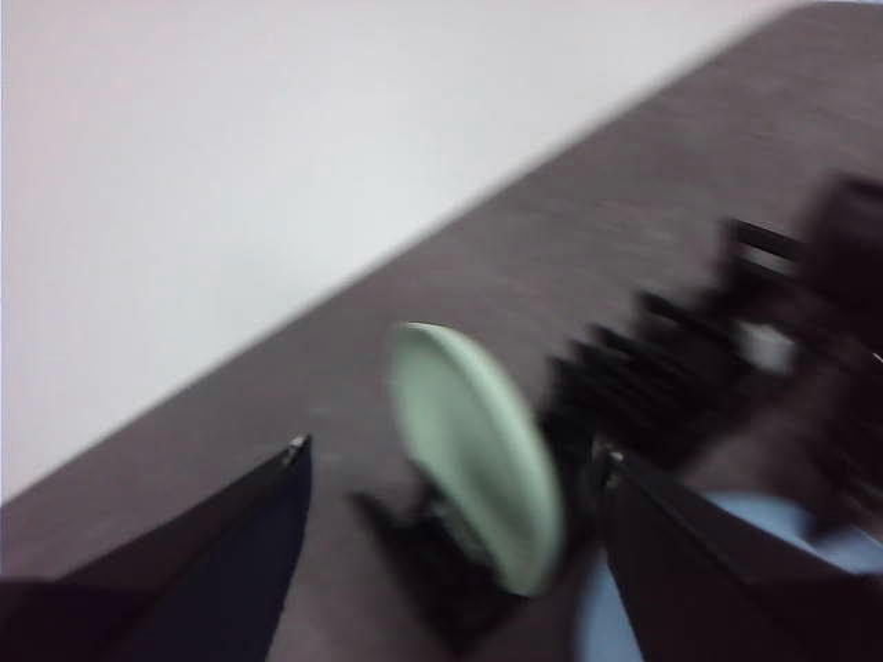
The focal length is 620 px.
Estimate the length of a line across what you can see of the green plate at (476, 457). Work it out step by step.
True span ≈ 19.2 cm
Edge pixels: (422, 323), (537, 593)
Span in the image = √((537 − 422)² + (593 − 323)²) = 293 px
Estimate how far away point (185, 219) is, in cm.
69.9
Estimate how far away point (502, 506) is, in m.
0.451
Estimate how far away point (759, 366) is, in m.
0.492
